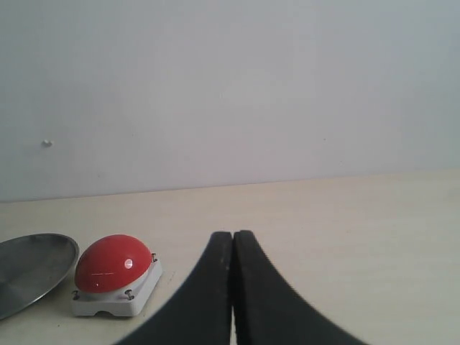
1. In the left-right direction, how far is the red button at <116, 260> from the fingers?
It comes to 5.1 inches to the left.
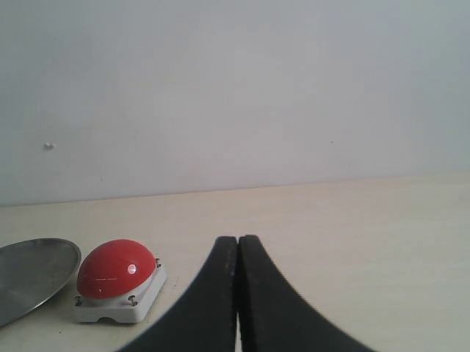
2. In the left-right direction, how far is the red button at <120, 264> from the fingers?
It comes to 5.0 inches to the left.
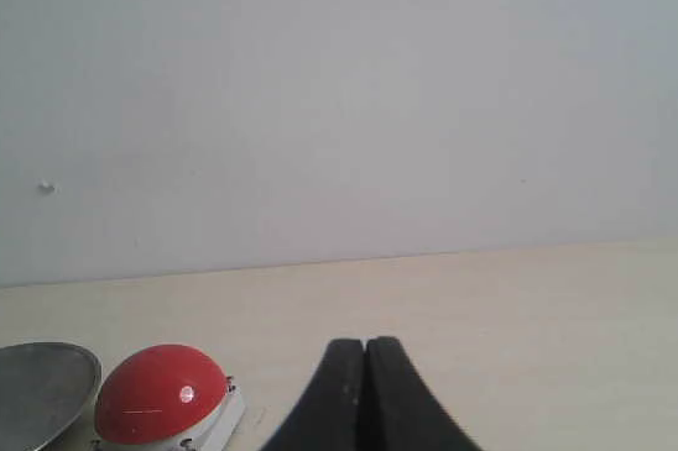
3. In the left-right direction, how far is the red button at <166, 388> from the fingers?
It comes to 5.0 inches to the left.
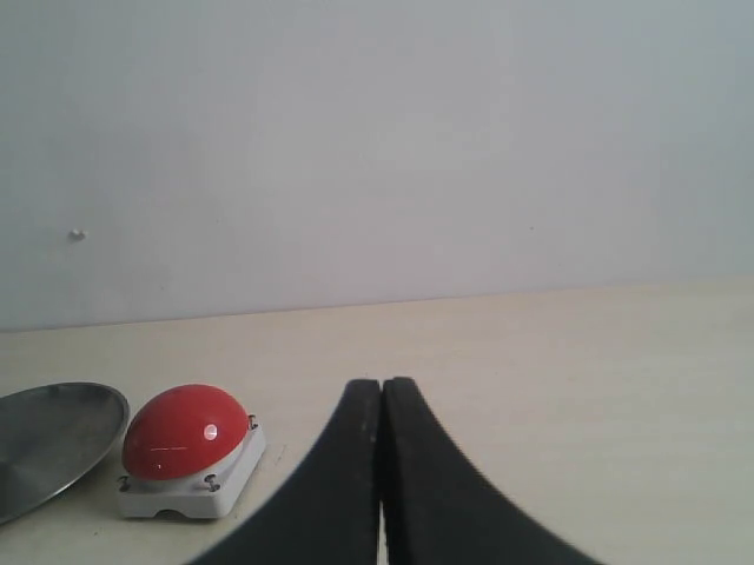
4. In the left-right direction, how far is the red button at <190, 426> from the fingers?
It comes to 5.1 inches to the left.
